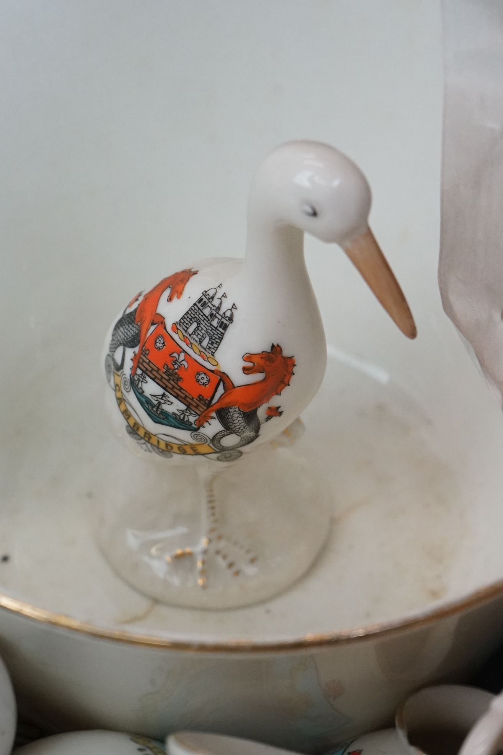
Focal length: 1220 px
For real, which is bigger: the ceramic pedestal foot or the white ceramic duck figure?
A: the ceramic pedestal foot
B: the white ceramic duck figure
B
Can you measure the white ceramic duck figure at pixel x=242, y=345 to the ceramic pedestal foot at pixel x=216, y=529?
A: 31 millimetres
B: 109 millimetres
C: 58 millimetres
C
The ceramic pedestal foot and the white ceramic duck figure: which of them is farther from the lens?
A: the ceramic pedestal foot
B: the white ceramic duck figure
A
